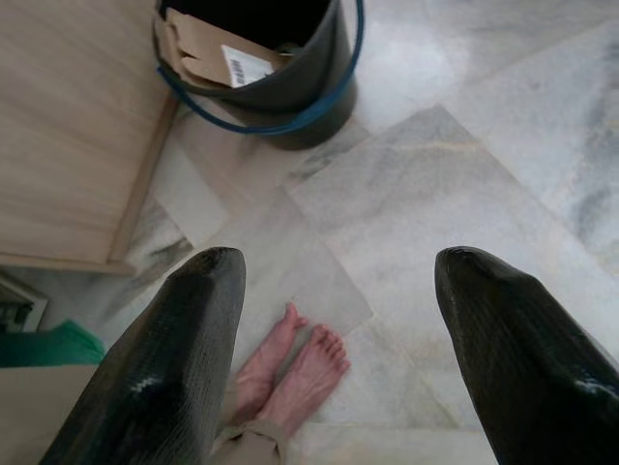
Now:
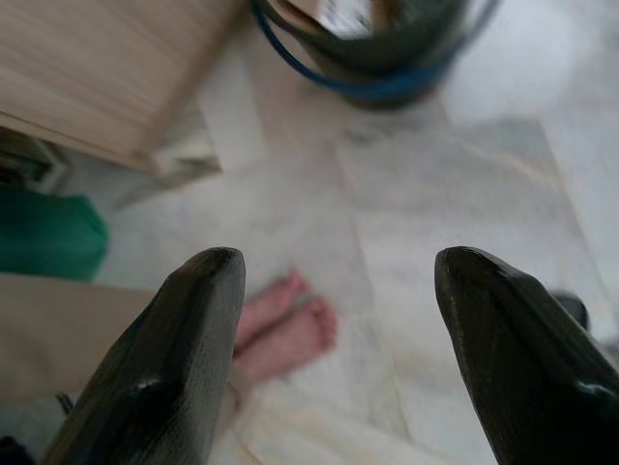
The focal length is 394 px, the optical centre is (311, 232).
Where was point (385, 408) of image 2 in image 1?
[418, 403]
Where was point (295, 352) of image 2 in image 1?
[315, 383]
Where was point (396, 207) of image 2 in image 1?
[356, 218]
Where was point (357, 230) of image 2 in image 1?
[330, 251]
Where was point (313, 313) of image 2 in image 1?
[318, 341]
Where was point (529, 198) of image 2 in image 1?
[461, 167]
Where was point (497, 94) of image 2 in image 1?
[401, 98]
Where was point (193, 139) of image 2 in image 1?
[159, 231]
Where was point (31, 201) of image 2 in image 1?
[18, 342]
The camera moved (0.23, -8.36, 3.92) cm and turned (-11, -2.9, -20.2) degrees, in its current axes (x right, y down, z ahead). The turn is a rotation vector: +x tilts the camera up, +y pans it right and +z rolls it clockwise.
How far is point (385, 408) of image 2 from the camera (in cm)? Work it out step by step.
In image 1: (418, 403)
Lens distortion: small
Without the rotation = (418, 403) rotated by (11, 2.9, 20.2) degrees = (382, 349)
Disparity in y = 349 - 408 = -59 px
Pixels from centre = 349 - 232 = 117 px
Depth = (focal length * move down - pixels from centre * move ahead) / disparity = (394 * (-8.36) - 117 * 3.92) / (-59) = (-3293.84 - 458.64) / (-59) = -3752.48 / (-59) = 63.6 cm
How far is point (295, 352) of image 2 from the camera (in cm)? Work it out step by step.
In image 1: (315, 383)
Lens distortion: small
Without the rotation = (315, 383) rotated by (11, 2.9, 20.2) degrees = (297, 299)
Disparity in y = 299 - 352 = -53 px
Pixels from centre = 299 - 232 = 67 px
Depth = (focal length * move down - pixels from centre * move ahead) / disparity = (394 * (-8.36) - 67 * 3.92) / (-53) = (-3293.84 - 262.64) / (-53) = -3556.48 / (-53) = 67.1 cm
